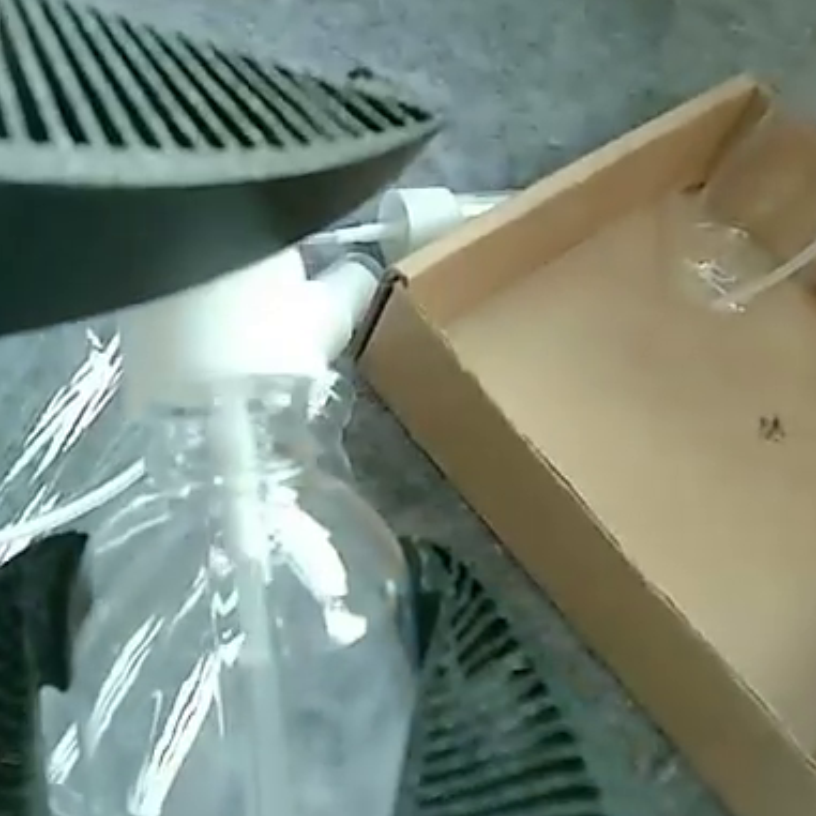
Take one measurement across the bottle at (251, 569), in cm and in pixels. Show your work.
Real size ≈ 3.8 cm
Edge pixels: (88, 569), (405, 569)
Apparent size = 405 − 88 = 317 px
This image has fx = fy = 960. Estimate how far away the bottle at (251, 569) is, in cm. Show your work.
Depth = focal length × real size ÷ apparent size = 960 × 3.8 ÷ 317 = 11.5 cm
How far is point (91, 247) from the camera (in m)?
0.068
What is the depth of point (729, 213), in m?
0.308
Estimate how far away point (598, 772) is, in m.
0.084
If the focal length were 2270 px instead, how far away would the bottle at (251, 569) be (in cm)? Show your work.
Depth = focal length × real size ÷ apparent size = 2270 × 3.8 ÷ 317 = 27.2 cm
